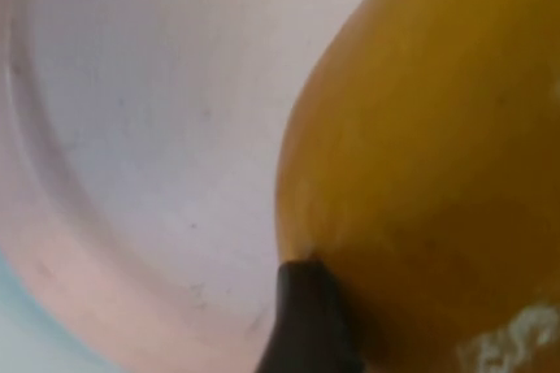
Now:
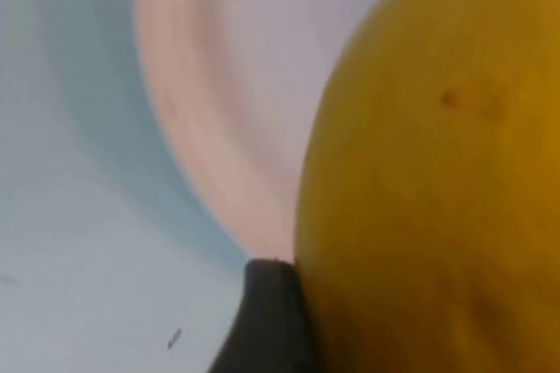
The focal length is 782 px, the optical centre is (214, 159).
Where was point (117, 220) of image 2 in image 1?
[49, 355]
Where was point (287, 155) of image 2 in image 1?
[180, 276]
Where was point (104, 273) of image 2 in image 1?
out of view
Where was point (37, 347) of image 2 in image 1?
out of view
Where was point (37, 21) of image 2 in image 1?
out of view
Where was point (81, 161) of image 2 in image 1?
[0, 312]
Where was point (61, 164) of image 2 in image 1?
out of view
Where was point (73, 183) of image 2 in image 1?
out of view
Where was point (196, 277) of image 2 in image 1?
out of view
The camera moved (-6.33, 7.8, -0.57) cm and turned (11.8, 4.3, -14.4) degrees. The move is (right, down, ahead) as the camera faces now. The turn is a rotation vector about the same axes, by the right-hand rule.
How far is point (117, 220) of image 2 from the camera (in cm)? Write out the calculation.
In image 1: (49, 355)
Lens distortion: small
With the camera's turn undone = (49, 355) rotated by (-11.8, -4.3, 14.4) degrees = (-97, 482)
Disparity in y = 482 − 220 = 262 px
Pixels from centre = 482 − 159 = 323 px
Depth = (focal length × move down − pixels from centre × move ahead) / disparity = (782 × 7.8 − 323 × (-0.57)) / 262 = (6099.6 − (-184.11)) / 262 = 6283.71 / 262 = 24.0 cm
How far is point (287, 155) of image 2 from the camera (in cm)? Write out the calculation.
In image 1: (180, 276)
Lens distortion: small
With the camera's turn undone = (180, 276) rotated by (-11.8, -4.3, 14.4) degrees = (67, 427)
Disparity in y = 427 − 155 = 272 px
Pixels from centre = 427 − 159 = 268 px
Depth = (focal length × move down − pixels from centre × move ahead) / disparity = (782 × 7.8 − 268 × (-0.57)) / 272 = (6099.6 − (-152.76)) / 272 = 6252.36 / 272 = 23.0 cm
